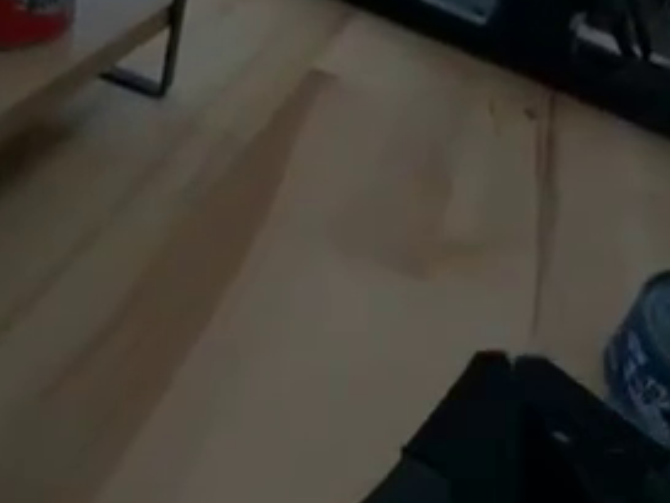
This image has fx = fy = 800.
what's the real distance the point at (84, 40) to the point at (582, 155)
A) 22 inches
B) 8 inches
C) 11 inches
D) 16 inches
Answer: C
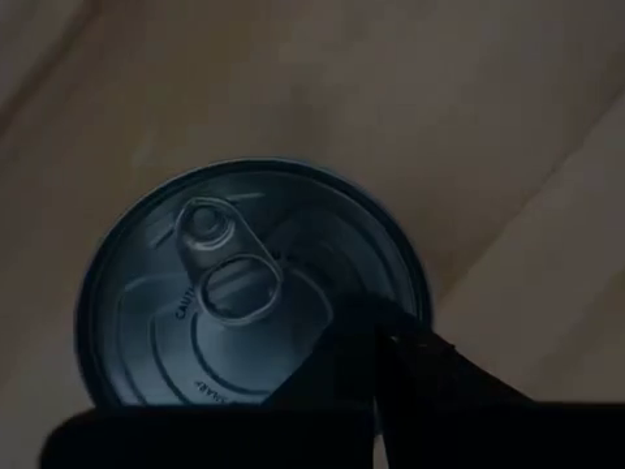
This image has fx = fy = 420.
what's the real distance the point at (149, 110) to the point at (604, 310)
A) 6 inches
B) 9 inches
C) 14 inches
Answer: A
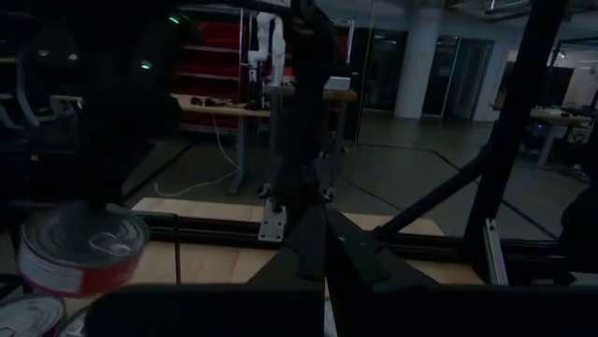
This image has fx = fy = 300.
what's the real distance the point at (185, 89) to the point at (354, 146)
A) 188 inches
B) 97 inches
Answer: B
